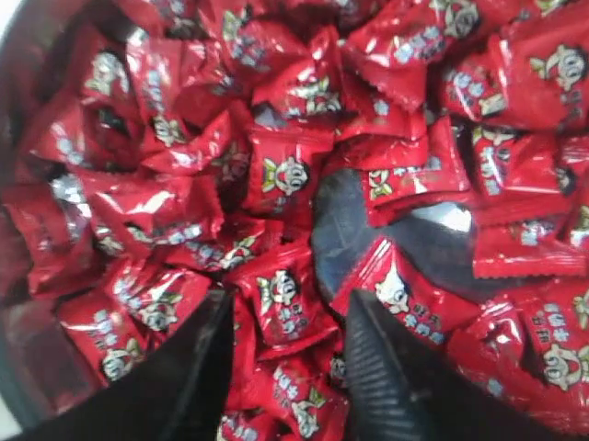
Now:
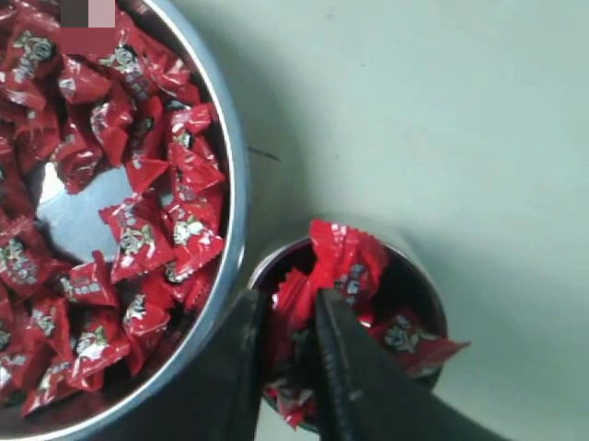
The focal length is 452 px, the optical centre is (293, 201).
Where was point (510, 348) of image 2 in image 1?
out of view
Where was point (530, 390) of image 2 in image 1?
out of view
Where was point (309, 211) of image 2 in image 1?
out of view
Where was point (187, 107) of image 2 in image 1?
out of view
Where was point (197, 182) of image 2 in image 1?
out of view
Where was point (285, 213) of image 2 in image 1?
out of view
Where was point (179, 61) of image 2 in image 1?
out of view
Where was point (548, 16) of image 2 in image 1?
out of view
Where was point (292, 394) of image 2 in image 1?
moved
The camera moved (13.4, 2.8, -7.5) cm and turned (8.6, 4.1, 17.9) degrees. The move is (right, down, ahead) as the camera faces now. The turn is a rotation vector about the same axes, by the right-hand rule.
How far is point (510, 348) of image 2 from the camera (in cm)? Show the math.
In image 1: out of view, so can't triangulate
Depth by eye ≈ 21.8 cm
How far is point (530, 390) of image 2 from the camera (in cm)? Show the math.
In image 1: out of view, so can't triangulate
Depth by eye ≈ 21.8 cm
